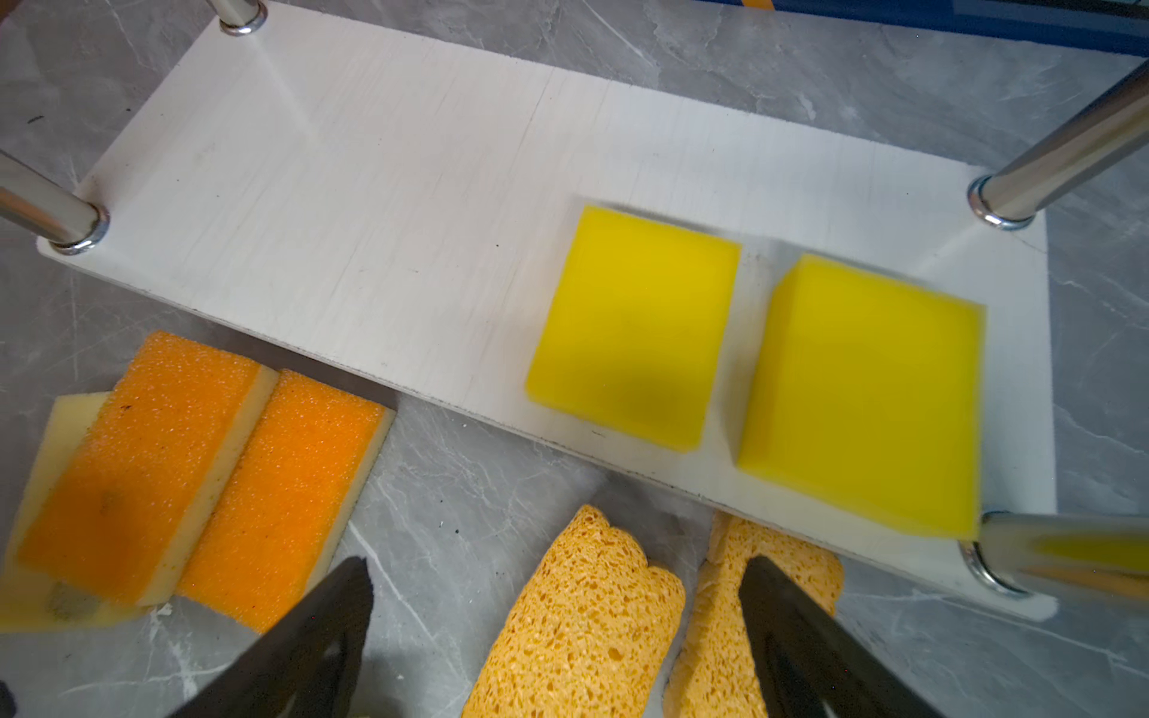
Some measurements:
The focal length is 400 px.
<question>Before I do anything, I need to know how wide the orange-topped sponge at <273, 532> is. Use millimetres. Format: JSON</question>
<answer>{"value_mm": 66}</answer>
<question>Which is the more faraway one, the bright yellow sponge at <859, 432> or the orange-topped sponge at <273, 532>? Format: JSON</question>
<answer>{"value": "orange-topped sponge"}</answer>
<question>Based on this photo, what's the distance between the bright yellow sponge at <859, 432> and the orange-topped sponge at <273, 532> in millimetres? Format: JSON</question>
<answer>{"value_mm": 274}</answer>
